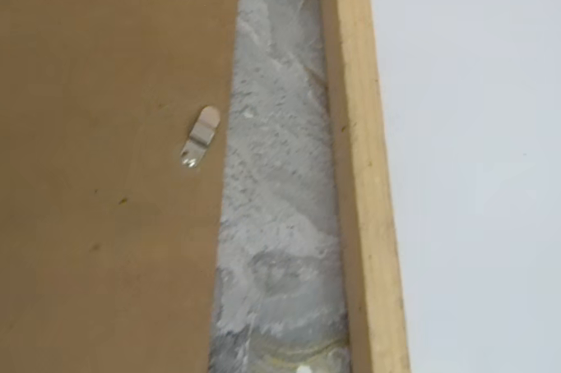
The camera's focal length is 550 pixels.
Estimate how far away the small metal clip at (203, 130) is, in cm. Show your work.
Actual size ≈ 2.3 cm
Opposite edges: (186, 166), (215, 108)
Apparent size = √((215 − 186)² + (166 − 108)²) = 65 px
Depth = focal length × actual size ÷ apparent size = 550 × 2.3 ÷ 65 = 19.5 cm
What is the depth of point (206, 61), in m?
0.214
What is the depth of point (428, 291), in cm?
22.0
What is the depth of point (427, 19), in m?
0.249
